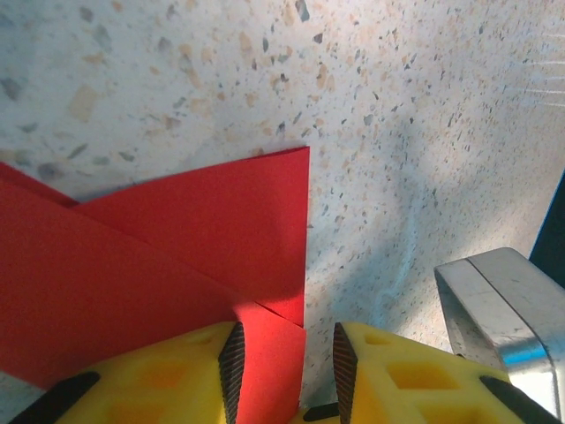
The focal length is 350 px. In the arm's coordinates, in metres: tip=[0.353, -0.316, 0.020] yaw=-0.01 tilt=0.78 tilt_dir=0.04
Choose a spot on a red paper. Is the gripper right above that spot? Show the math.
Red paper: pixel (230, 220)
Spot straight below the gripper: (266, 322)
Offset right in the image: about -0.009 m
Offset up in the image: about 0.036 m
Image right, in the arm's axes = (cos(yaw), sin(yaw)) = (cos(-0.01), sin(-0.01)) = (1.000, -0.010)
Image up, in the arm's axes = (-sin(yaw), cos(yaw)) = (0.010, 1.000)
Move = offset right * image right + offset up * image up = -0.009 * (1.000, -0.010) + 0.036 * (0.010, 1.000) = (-0.009, 0.036) m
Target = tip + move = (0.353, -0.316) + (-0.009, 0.036) = (0.344, -0.280) m
Distance to move = sqrt((-0.009)^2 + 0.036^2) = 0.037 m
Lined up (within 0.02 m)? 0.037 >= 0.02, so no
